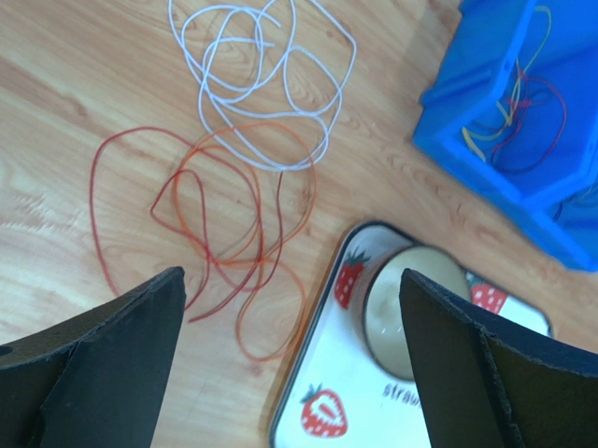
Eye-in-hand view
Prompt: Along the viewing direction, how far away is the spot at <474, 368>?
Response: 8.7 cm

Prompt: Give me the range from the camera to the spot at <557, 236>.
Response: 48.3 cm

Prompt: How far back from the lens is the spot at <27, 346>?
Response: 7.6 cm

Prompt: Which sits in front relative to the camera, the spot at <420, 116> or the spot at <491, 66>?
Response: the spot at <491, 66>

